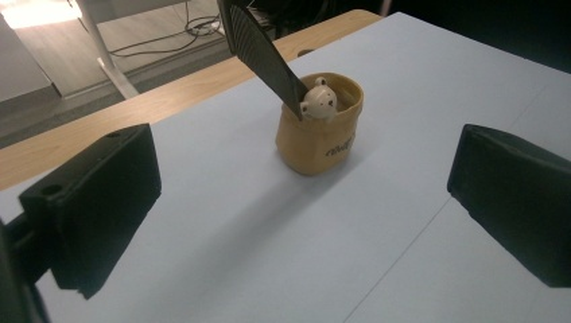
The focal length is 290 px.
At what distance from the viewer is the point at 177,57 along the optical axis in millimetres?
1676

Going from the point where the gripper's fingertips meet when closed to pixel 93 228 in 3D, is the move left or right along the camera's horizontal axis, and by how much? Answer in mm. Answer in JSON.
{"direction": "left", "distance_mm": 45}

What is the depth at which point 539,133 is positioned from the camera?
368mm

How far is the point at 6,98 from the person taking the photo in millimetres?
1225

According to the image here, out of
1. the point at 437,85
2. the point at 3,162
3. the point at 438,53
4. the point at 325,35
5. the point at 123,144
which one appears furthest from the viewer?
the point at 325,35

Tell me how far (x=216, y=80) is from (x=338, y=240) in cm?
32.1

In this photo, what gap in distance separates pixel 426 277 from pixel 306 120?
0.545ft

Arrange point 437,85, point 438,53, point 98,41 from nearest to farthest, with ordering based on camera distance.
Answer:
point 437,85, point 438,53, point 98,41

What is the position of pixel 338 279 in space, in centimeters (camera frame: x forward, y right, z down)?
(23.8, 4.3, 9.6)

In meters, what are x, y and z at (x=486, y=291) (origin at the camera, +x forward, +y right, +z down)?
(0.236, 0.164, 0.106)

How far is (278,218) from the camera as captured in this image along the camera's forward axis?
0.27 meters

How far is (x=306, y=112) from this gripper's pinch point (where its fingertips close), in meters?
0.14

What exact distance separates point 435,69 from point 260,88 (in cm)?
28.2

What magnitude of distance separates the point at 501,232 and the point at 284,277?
0.625ft

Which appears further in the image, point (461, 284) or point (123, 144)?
point (461, 284)

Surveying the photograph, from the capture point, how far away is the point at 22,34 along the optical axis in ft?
5.87

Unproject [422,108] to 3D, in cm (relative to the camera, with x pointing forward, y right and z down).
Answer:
(39.5, 18.5, -7.2)

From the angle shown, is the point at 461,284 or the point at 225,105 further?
the point at 225,105

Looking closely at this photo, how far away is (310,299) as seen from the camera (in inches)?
8.92

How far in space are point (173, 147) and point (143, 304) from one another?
0.551 ft

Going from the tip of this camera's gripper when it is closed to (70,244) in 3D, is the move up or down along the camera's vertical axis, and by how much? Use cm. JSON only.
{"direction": "down", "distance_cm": 2.0}

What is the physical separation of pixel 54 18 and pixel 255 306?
8.426 ft

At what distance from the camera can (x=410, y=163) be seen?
0.33 meters

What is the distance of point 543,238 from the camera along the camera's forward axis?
6.2 cm

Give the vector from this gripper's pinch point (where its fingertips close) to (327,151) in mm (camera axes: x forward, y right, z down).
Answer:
(176, 36, -5)

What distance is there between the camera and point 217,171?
12.15 inches

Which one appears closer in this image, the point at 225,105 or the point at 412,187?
the point at 412,187
